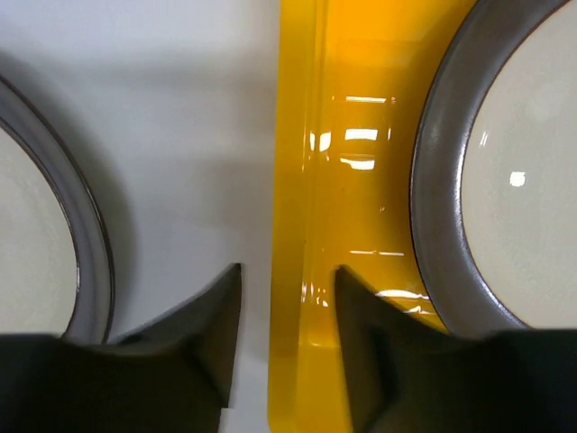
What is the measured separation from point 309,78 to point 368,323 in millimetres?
73

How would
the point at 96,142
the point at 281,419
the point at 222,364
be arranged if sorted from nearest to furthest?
the point at 222,364
the point at 281,419
the point at 96,142

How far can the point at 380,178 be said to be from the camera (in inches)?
6.72

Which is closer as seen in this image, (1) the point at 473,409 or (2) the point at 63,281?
(1) the point at 473,409

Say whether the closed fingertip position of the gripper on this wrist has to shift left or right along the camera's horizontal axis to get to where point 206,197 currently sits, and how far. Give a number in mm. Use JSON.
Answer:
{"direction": "left", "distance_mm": 42}

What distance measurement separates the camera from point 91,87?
0.558 feet

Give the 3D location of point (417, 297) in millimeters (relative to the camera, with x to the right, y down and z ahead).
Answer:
(64, 39, 183)

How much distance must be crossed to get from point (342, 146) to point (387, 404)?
0.12 meters

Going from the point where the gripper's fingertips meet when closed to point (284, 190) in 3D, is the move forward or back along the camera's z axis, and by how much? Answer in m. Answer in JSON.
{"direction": "back", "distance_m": 0.030}

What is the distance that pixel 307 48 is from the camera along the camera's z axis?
0.348ft

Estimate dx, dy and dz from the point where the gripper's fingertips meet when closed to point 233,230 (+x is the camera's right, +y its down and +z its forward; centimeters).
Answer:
(-2.9, -1.7, 3.6)

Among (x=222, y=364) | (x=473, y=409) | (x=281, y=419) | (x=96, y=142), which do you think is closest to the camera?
(x=473, y=409)

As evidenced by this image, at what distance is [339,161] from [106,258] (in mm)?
120

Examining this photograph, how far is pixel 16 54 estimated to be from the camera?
0.17 m

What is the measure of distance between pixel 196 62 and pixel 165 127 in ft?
0.11

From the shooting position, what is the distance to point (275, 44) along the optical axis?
0.16 m

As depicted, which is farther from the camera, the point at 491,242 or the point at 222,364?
the point at 491,242

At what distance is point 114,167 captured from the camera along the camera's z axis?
17.9 centimetres

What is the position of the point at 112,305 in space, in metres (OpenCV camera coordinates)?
(-0.090, 0.042, 0.174)

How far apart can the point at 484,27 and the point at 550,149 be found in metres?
0.07

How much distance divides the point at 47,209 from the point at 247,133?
0.12 metres

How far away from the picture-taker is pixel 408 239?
177 mm

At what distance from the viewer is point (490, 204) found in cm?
16.6

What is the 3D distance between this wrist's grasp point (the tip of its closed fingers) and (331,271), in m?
0.04

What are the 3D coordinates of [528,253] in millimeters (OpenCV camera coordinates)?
(114, 16, 171)

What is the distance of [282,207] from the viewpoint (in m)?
0.12

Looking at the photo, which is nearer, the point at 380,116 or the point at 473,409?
the point at 473,409
